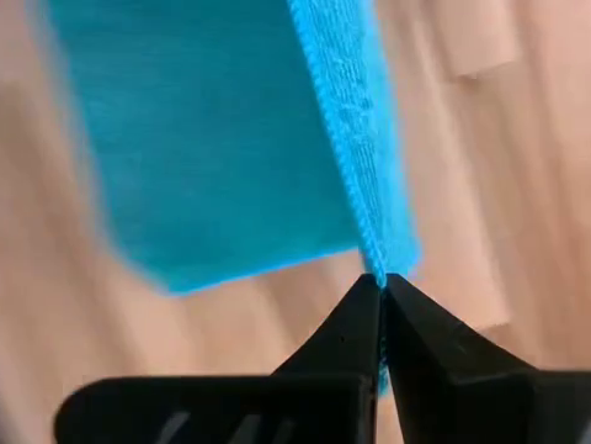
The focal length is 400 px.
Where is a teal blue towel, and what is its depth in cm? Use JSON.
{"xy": [233, 102], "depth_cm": 21.3}
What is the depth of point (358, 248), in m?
0.229
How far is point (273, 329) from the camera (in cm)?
23.7
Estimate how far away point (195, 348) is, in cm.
23.8
